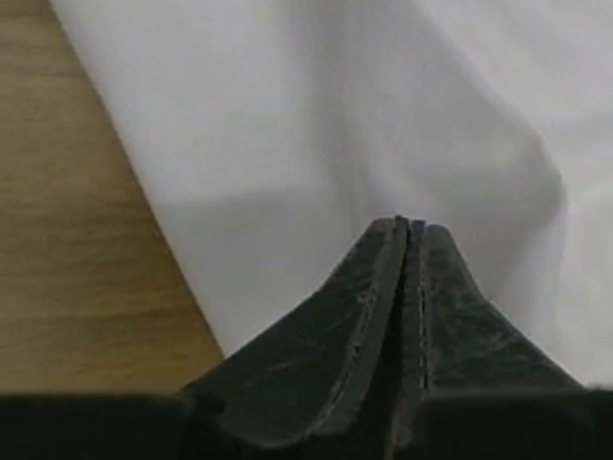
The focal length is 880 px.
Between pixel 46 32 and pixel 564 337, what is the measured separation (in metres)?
0.118

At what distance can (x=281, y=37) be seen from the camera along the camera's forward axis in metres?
0.166

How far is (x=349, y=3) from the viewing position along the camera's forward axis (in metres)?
0.162

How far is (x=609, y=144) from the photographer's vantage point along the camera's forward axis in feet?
0.572

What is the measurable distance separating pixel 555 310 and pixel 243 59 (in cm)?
7.9

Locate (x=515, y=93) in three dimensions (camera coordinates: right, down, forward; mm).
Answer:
(41, -27, 169)

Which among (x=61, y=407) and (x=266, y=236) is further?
(x=266, y=236)

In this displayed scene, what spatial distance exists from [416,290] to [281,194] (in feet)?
0.227

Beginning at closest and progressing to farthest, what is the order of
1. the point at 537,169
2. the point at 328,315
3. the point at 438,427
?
the point at 438,427
the point at 328,315
the point at 537,169

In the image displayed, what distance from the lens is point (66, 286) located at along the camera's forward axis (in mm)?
183

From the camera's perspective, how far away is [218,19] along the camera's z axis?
0.165m

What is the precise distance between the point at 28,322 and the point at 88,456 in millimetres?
156

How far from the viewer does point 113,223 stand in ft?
0.595

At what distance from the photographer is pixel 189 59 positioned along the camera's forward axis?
0.167 m

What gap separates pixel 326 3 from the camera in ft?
0.535

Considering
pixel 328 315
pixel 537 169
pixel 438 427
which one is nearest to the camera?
pixel 438 427

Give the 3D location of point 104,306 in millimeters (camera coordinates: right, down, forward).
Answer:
(-39, 15, 185)

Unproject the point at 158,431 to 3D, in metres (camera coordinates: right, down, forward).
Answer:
(-0.006, 0.008, 0.036)

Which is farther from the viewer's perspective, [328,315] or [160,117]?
[160,117]

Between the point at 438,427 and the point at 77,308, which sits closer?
the point at 438,427

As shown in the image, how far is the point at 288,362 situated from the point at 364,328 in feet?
0.038

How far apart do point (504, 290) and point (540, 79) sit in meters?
0.043

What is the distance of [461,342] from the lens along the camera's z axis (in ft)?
0.299
